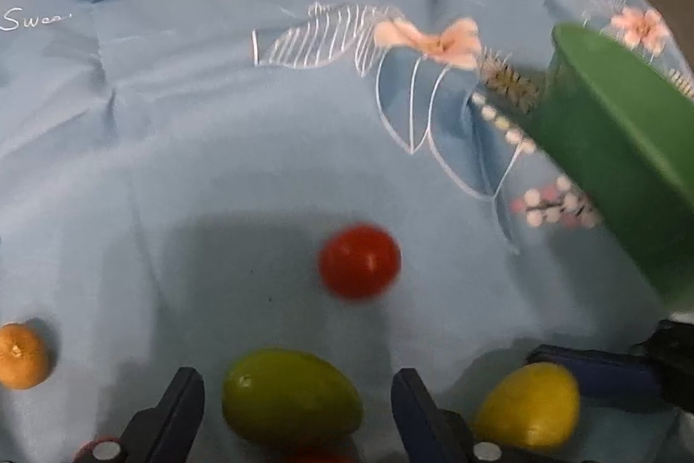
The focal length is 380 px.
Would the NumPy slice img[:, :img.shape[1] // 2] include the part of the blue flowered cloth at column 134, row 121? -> Yes
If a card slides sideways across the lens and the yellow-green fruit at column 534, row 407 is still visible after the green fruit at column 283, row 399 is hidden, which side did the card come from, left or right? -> Left
